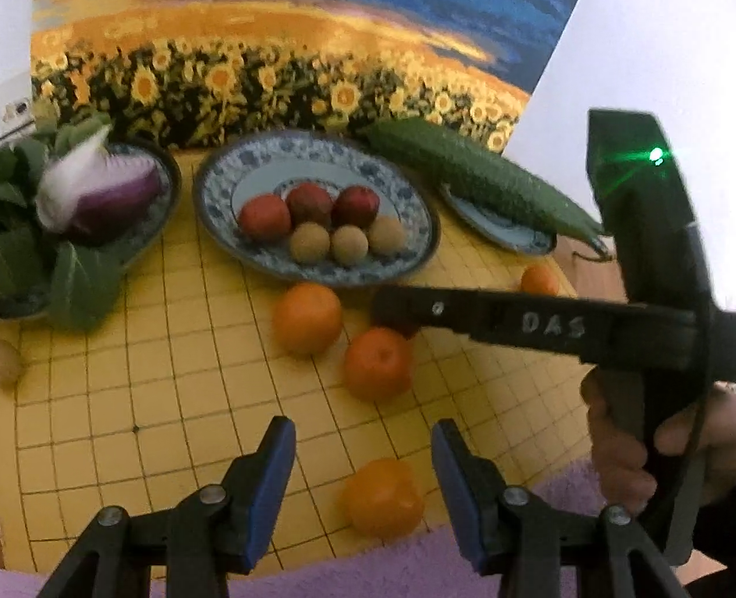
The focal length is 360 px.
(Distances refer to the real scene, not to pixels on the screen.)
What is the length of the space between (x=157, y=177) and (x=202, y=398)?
0.124 metres

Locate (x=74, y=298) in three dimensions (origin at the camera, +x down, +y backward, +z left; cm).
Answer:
(-0.4, -12.7, 13.8)

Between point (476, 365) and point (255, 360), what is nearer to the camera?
point (255, 360)

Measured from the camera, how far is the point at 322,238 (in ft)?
0.660

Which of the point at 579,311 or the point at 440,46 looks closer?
the point at 579,311

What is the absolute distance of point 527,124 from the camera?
0.384 m

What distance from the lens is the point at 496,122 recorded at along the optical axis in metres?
0.356

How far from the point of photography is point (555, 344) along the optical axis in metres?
0.099

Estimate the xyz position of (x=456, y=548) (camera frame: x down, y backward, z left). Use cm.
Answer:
(11.6, -13.4, -4.3)

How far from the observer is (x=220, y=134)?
0.867ft

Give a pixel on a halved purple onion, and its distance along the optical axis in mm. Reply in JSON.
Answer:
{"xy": [102, 194], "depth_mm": 134}

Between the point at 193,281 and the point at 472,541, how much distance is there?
0.600 ft

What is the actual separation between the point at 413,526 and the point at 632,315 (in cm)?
11.2

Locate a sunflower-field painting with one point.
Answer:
[283,25]

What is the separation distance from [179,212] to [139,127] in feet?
0.343

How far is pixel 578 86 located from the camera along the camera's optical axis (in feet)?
1.050

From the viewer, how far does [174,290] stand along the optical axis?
0.176 meters

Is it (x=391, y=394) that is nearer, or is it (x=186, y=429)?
(x=186, y=429)

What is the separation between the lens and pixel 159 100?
21.6 cm
